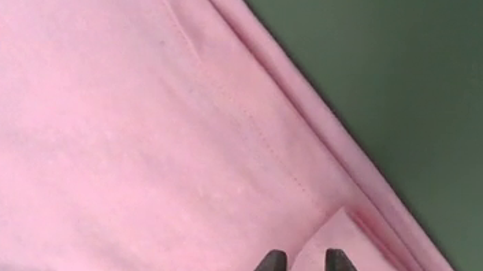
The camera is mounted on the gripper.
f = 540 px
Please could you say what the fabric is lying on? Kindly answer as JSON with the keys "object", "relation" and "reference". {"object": "pink cloth", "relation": "on", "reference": "dark green surface"}
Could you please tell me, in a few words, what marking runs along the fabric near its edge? A faint line of stitching
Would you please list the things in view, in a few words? Pink cloth, green surface, dark gripper tips
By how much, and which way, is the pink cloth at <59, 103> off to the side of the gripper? 9.8 cm to the left.
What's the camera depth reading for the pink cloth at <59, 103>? Roughly 20.9 cm.
